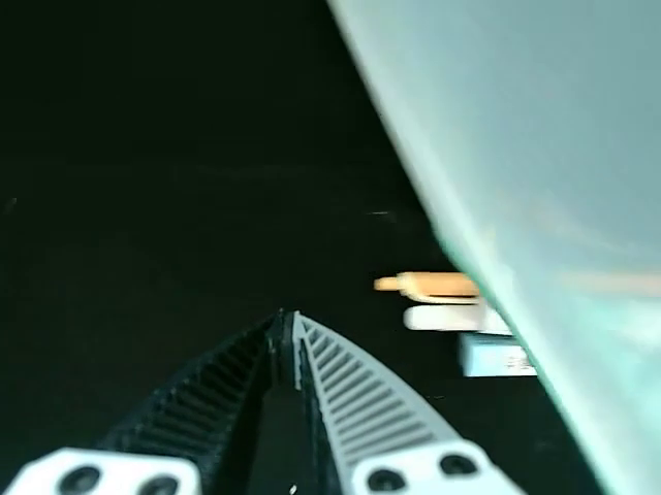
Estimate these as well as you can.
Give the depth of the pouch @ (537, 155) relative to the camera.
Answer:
206 millimetres, roughly.
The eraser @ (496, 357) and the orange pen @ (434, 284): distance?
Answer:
Close to 49 millimetres.
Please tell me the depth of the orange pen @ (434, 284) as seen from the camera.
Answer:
The orange pen @ (434, 284) sits about 218 millimetres away.
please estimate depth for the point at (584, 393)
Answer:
That's 235 millimetres.
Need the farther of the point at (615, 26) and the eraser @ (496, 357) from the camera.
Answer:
I'd go with the eraser @ (496, 357).
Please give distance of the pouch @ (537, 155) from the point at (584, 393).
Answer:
Just about 123 millimetres.
